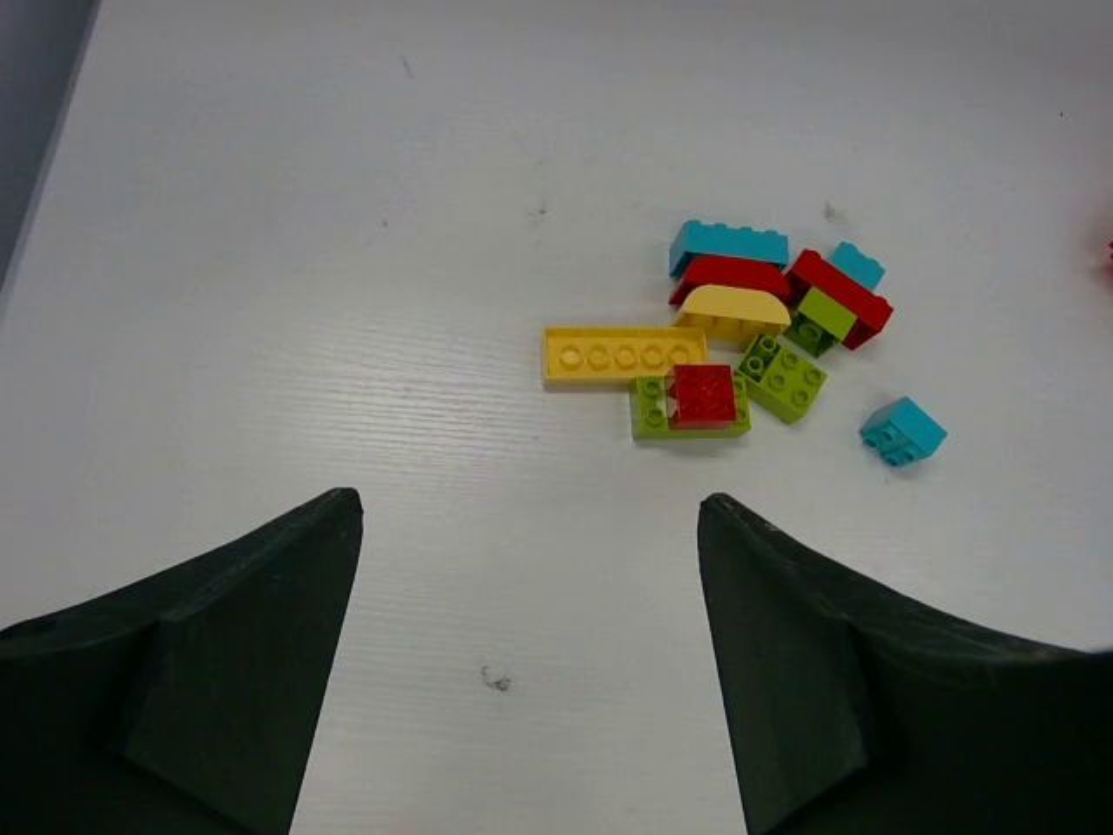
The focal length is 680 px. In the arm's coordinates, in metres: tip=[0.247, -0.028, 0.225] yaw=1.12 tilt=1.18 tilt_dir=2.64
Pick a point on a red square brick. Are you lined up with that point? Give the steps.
Red square brick: at (701, 390)
Spot straight below the gripper: (486, 581)
Gap right in the picture ≈ 0.106 m
Gap up in the picture ≈ 0.096 m
Picture right, in the arm's axes = (cos(yaw), sin(yaw)) = (cos(1.12), sin(1.12)) = (0.436, 0.900)
Picture up, in the arm's axes = (-sin(yaw), cos(yaw)) = (-0.900, 0.436)
Move = gap right · picture right + gap up · picture up = 0.106 · (0.436, 0.900) + 0.096 · (-0.900, 0.436) = (-0.040, 0.137) m
Goal = tip + move = (0.247, -0.028) + (-0.040, 0.137) = (0.207, 0.109) m
Length of the move = √((-0.040)² + 0.137²) = 0.143 m
Lined up (within 0.02 m)? 0.143 ≥ 0.02, so no
